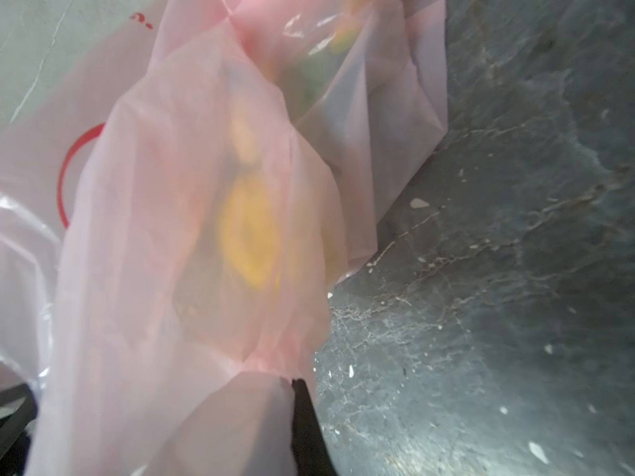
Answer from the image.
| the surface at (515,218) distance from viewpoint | 4.7 in |
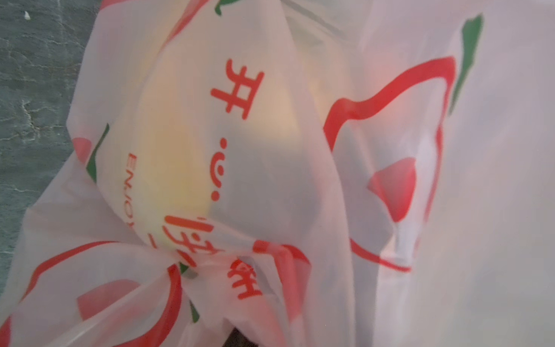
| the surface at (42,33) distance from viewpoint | 6.6 in |
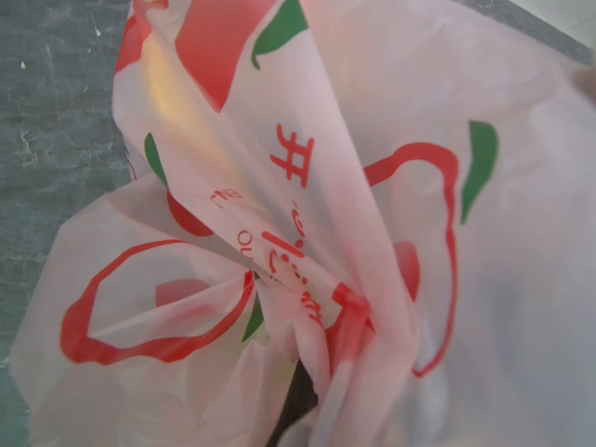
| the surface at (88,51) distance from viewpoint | 8.3 in |
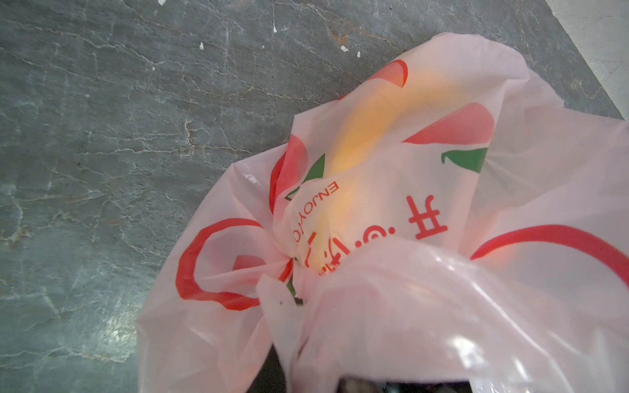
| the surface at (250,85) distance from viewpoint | 6.1 in |
